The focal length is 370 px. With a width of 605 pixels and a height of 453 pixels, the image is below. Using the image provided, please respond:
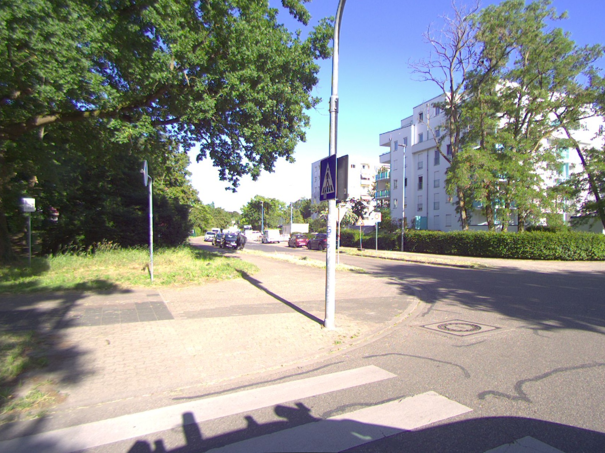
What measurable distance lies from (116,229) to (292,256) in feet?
39.4

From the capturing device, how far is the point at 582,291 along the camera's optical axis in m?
9.89

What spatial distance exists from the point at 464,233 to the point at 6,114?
25.5m

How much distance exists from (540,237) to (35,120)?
2554cm

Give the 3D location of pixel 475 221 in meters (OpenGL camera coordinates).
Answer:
(19.36, 0.52, -41.46)

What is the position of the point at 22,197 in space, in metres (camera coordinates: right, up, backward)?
(-9.40, 0.92, -12.68)

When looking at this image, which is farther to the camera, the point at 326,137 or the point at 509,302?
the point at 509,302

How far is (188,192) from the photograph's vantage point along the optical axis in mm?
42043

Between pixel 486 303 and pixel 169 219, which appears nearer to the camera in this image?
pixel 486 303

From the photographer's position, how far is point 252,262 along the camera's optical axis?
617 inches

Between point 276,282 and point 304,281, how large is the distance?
90 centimetres

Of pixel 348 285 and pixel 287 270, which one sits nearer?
pixel 348 285

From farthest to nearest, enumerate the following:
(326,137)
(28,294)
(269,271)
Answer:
1. (269,271)
2. (28,294)
3. (326,137)

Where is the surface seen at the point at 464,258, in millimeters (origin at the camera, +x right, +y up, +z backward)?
(9004, -1729, -20578)

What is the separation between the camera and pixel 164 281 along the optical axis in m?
10.3

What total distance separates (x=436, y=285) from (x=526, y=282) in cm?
294

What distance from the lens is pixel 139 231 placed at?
84.1 ft

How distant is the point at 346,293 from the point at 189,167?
39772mm

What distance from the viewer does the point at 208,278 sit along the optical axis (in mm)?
11184

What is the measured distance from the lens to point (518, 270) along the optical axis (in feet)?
51.5

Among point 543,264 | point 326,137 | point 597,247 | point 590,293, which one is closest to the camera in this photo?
point 326,137

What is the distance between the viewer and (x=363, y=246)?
34172 mm

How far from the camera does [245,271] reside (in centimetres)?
1288
